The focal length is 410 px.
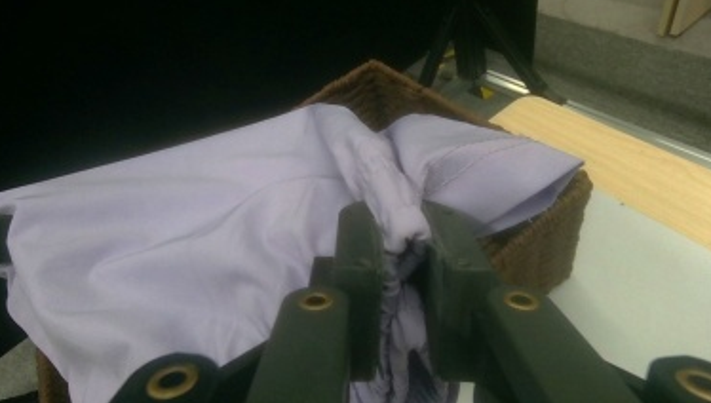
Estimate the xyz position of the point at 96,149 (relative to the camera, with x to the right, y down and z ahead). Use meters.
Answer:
(-0.580, -0.117, 0.924)

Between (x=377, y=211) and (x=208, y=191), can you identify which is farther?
(x=208, y=191)

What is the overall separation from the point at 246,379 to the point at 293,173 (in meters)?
0.113

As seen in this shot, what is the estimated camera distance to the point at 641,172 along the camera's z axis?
1.380ft

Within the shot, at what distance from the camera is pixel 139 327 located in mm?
119

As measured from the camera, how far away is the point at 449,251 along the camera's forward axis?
0.259ft

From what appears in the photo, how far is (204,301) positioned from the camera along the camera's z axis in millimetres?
125

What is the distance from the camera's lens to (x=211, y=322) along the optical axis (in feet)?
0.381

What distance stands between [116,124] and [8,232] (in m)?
0.857

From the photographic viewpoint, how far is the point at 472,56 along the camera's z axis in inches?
58.20

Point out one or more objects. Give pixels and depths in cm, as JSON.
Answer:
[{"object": "cloth", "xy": [192, 253], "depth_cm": 14.4}, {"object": "basket", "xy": [537, 242], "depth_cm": 27.0}]

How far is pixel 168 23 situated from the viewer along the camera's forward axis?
0.886m

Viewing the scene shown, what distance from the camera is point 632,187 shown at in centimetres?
41.2

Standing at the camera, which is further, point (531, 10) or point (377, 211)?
point (531, 10)

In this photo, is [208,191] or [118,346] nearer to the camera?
[118,346]

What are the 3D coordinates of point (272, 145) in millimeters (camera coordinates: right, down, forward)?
(-37, -25, 188)

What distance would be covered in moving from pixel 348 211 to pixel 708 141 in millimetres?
1506
